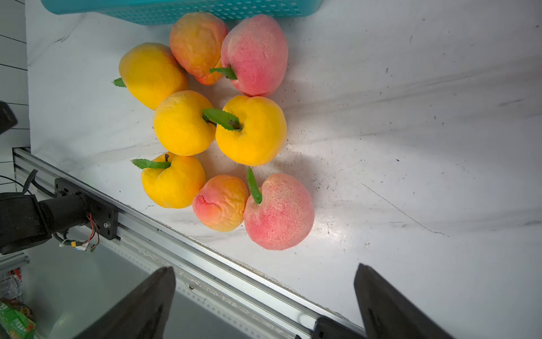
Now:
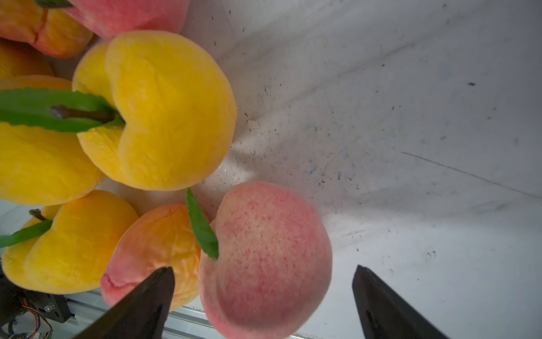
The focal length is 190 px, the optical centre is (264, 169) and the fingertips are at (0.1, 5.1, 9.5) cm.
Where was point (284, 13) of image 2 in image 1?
[320, 101]
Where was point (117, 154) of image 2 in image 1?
[235, 142]
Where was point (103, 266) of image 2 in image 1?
[189, 195]
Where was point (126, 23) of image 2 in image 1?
[255, 91]
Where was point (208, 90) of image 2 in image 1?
[280, 129]
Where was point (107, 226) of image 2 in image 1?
[196, 175]
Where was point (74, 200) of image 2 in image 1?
[185, 156]
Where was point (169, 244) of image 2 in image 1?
[232, 192]
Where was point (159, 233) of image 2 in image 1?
[228, 185]
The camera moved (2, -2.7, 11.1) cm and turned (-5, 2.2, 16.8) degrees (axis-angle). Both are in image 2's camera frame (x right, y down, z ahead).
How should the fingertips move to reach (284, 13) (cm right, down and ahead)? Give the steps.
Match in image 1: (320, 101)
Lens distortion: small
Corrected for the turn = (320, 101) rotated by (5, -2.2, -16.8) degrees = (289, 70)
Disparity in y = 70 − 13 = 57 px
Pixels from centre = 70 − 169 = -99 px
Depth = (focal length × move down − pixels from centre × move ahead) ÷ disparity = (190 × (-2.7) − (-99) × 11.1) ÷ 57 = (-513 − (-1098.9)) ÷ 57 = 585.9 ÷ 57 = 10.3 cm
Right of the camera ≈ 1.1 cm
Down from the camera ≈ -7.9 cm
From the fingertips = (right, down, depth) − fingertips = (1.1, -7.9, 10.3) − (0.1, 5.1, 9.5) = (1.0, -13.0, 0.8) cm
Between the fingers? no
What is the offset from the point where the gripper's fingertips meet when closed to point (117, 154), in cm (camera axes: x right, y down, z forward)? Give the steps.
Match in image 1: (235, 142)
Lens distortion: small
Corrected for the turn = (235, 142) rotated by (5, -2.2, -16.8) degrees = (218, 136)
Disparity in x = 218 − 117 = 101 px
Pixels from centre = 218 − 264 = -46 px
Depth = (focal length × move right − pixels from centre × move ahead) ÷ disparity = (190 × 2 − (-46) × 11.1) ÷ 101 = (380 − (-510.6)) ÷ 101 = 890.6 ÷ 101 = 8.8 cm
Right of the camera = (x − centre x) × depth ÷ focal length = (117 − 264) × 8.8 ÷ 190 = -6.8 cm
Down from the camera = (y − centre y) × depth ÷ focal length = (154 − 169) × 8.8 ÷ 190 = -0.7 cm
From the fingertips = (right, down, depth) − fingertips = (-6.8, -0.7, 8.8) − (0.1, 5.1, 9.5) = (-6.9, -5.8, -0.7) cm
Between the fingers? no
